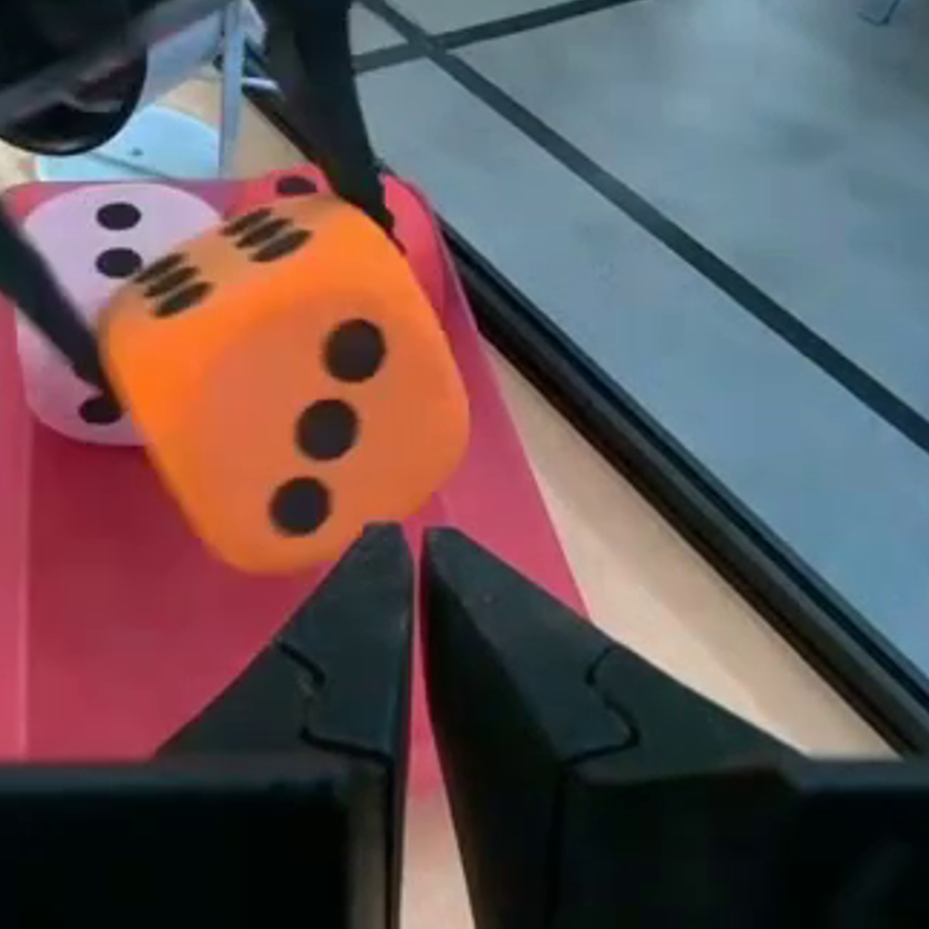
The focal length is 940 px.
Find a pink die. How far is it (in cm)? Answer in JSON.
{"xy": [99, 228], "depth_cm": 35.3}
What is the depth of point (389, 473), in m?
0.256
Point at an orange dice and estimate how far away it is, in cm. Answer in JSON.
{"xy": [277, 363], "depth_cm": 23.5}
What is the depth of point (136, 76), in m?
0.359
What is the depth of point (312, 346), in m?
0.236
